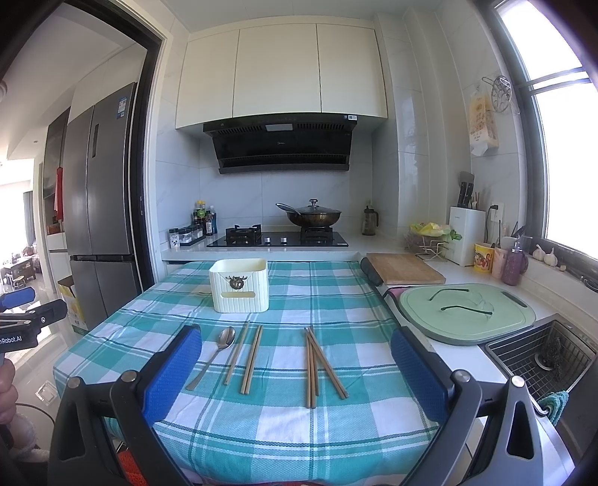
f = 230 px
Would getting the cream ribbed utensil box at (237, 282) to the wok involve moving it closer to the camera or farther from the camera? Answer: Farther.
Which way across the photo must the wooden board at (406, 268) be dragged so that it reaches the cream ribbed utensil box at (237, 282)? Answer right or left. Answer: Left.
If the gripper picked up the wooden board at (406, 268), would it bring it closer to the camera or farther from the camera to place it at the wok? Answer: Farther.
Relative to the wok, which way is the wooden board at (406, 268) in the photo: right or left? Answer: Right.
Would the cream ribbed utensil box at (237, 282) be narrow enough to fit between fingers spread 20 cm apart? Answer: Yep.
